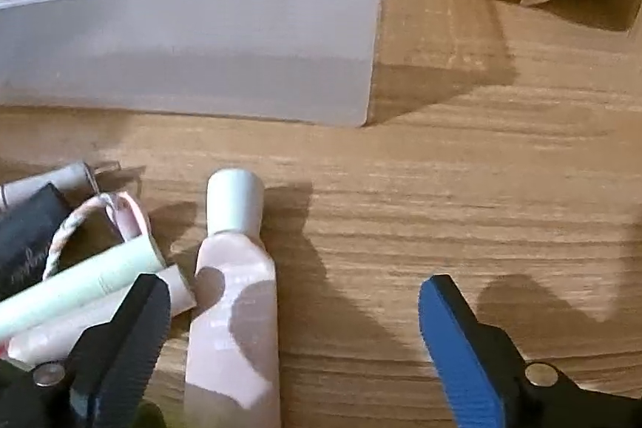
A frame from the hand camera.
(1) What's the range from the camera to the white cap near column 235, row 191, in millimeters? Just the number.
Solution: 160
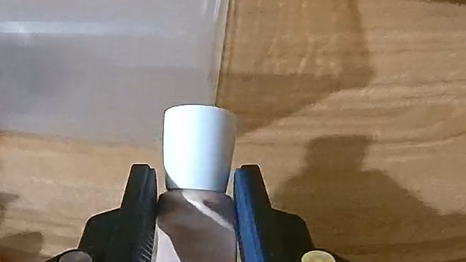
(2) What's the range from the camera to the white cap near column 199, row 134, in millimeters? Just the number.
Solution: 122
